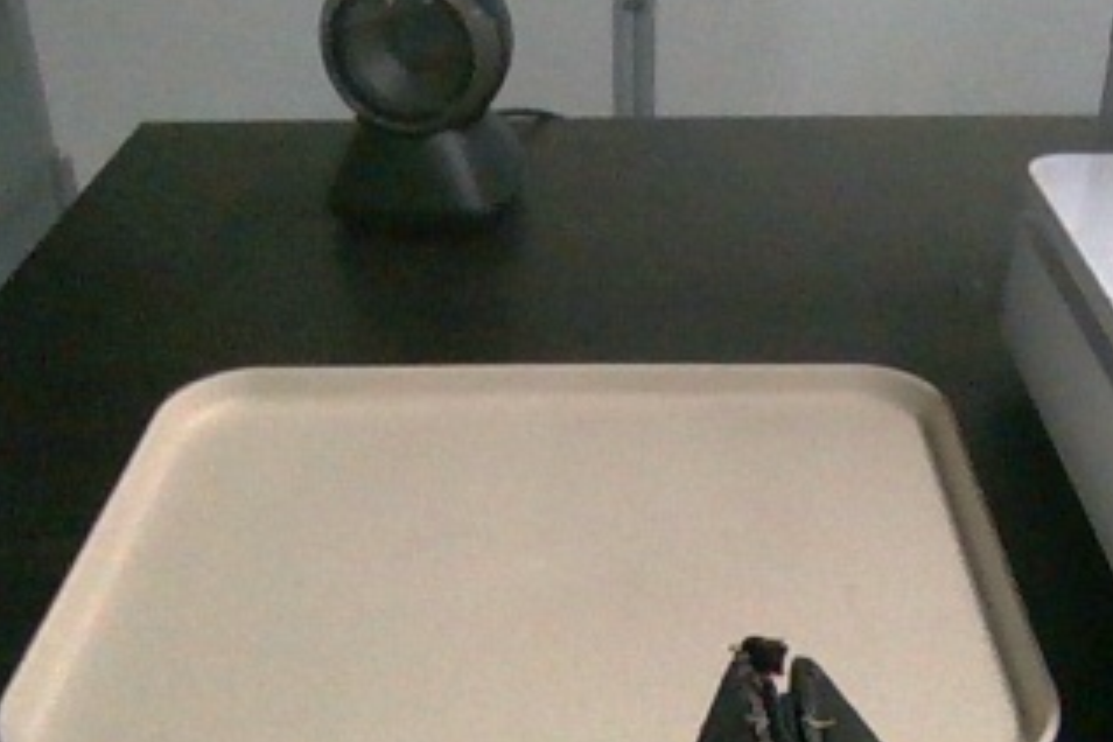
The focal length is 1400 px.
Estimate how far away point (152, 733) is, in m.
0.405
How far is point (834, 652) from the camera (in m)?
0.431
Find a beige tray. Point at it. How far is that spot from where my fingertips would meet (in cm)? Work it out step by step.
Where the fingertips would meet: pixel (763, 729), depth ≈ 10.0 cm
Beige tray: pixel (355, 582), depth ≈ 46.5 cm
Forward = object depth - fingertip depth = 46.5 - 10.0 = 36.5 cm
Right of the fingertips ≈ -10.4 cm
Down from the fingertips ≈ 3.4 cm
Distance = √(forward² + right² + down²) = √(36.5² + (-10.4)² + 3.4²) = 38.1 cm
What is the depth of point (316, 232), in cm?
69.9
